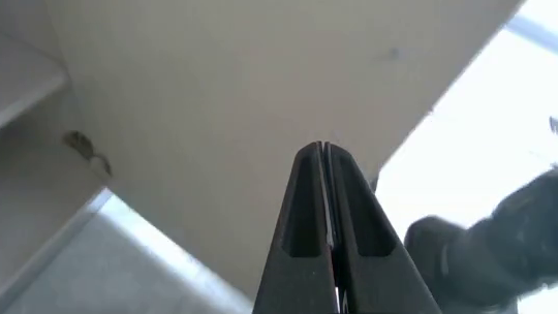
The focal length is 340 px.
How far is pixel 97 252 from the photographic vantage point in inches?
27.00

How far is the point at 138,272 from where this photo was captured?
68.5 cm

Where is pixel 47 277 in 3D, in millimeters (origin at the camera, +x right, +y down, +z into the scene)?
(-429, 224, 636)

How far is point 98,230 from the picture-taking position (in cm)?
71.1

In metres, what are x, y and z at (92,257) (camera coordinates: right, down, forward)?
(-0.369, 0.200, 0.679)

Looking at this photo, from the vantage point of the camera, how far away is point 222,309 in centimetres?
69.8

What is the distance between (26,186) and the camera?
0.61 metres

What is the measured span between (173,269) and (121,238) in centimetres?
12.5

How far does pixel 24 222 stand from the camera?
0.58 metres

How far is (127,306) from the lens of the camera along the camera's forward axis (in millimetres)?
652

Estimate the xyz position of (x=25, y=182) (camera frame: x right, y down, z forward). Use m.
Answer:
(-0.446, 0.045, 0.614)

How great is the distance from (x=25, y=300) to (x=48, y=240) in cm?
13.2

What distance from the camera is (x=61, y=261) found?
0.66 metres

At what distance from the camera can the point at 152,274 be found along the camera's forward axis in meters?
0.69
